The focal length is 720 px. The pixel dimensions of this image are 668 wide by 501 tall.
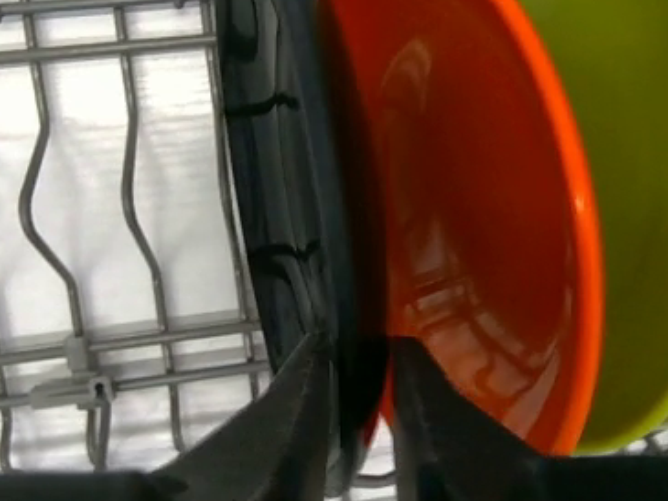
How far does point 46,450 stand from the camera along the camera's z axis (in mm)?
261

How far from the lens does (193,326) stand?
261 millimetres

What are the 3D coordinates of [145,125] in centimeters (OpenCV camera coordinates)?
(-6.5, -4.3, 25.0)

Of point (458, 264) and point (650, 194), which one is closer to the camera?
point (650, 194)

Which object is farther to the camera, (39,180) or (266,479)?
(39,180)

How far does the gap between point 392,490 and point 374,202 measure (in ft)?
0.57

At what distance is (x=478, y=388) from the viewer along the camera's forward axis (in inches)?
6.67

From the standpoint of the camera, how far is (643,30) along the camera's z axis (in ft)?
0.46

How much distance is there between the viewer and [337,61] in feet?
0.44

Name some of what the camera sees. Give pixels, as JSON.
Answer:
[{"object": "dark grey plate", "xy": [268, 108]}]

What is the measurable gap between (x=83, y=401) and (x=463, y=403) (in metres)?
0.19

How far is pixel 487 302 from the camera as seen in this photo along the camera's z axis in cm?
16.5

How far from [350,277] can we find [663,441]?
0.22 metres

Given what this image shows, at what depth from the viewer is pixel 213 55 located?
0.812 feet

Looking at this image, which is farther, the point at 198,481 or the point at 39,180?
the point at 39,180

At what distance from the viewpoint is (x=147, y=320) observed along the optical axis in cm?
25.9

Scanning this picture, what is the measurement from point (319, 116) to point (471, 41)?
4.4 centimetres

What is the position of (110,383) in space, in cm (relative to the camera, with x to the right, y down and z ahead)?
(-7.8, 4.6, 25.4)
